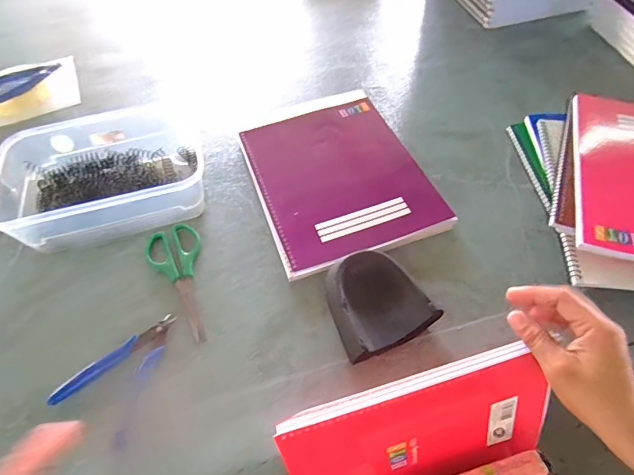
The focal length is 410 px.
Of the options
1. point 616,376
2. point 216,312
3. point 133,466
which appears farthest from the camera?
point 216,312

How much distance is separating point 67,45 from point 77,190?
0.47m

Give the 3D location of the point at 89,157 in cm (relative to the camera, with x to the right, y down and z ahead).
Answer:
(-30.5, -10.7, 55.6)

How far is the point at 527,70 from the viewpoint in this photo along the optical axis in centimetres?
64.1

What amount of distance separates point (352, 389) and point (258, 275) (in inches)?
6.30

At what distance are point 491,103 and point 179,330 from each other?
528mm

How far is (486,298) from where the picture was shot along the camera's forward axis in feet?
1.38

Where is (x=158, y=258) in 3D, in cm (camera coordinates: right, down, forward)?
(-18.1, 2.5, 47.0)

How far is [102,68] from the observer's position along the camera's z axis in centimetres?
79.3

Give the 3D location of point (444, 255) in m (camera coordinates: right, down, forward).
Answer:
(0.143, 0.021, 0.458)

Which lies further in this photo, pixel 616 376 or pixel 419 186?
pixel 419 186

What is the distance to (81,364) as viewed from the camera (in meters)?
0.41

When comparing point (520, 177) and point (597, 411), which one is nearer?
point (597, 411)

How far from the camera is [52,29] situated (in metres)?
0.86

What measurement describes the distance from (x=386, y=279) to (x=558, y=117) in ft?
1.12

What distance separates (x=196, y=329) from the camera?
16.44 inches

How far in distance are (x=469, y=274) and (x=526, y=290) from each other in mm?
106

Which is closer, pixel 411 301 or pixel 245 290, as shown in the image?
pixel 411 301

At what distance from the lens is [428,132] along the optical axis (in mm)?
576

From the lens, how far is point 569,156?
18.99 inches

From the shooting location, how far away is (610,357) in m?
0.29

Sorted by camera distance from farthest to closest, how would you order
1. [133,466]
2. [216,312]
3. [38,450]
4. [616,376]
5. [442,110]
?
[442,110] > [216,312] > [133,466] > [616,376] > [38,450]

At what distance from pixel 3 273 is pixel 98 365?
202mm
